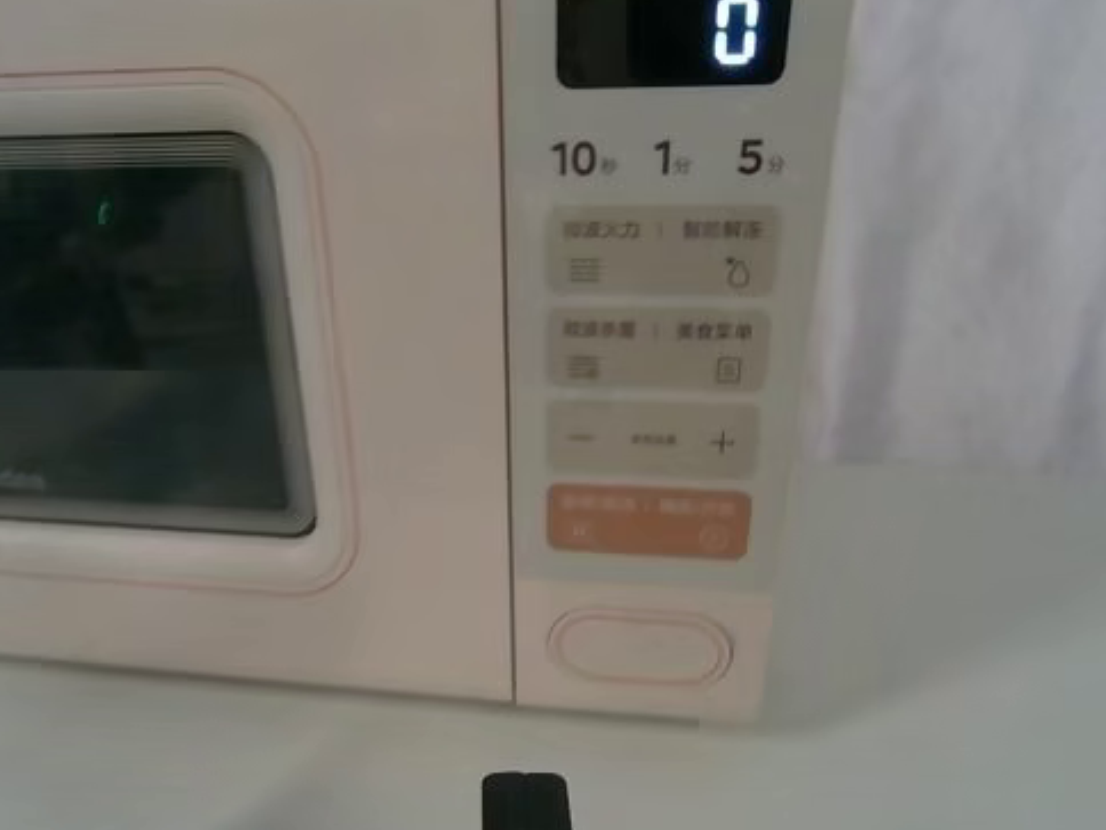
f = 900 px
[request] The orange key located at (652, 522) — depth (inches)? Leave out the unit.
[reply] 10.4
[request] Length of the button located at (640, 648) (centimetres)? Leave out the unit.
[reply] 5.7
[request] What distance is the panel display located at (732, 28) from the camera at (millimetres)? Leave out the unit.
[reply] 203
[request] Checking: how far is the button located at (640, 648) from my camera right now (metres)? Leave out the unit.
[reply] 0.286
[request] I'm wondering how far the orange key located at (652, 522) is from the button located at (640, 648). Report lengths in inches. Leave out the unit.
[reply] 1.8
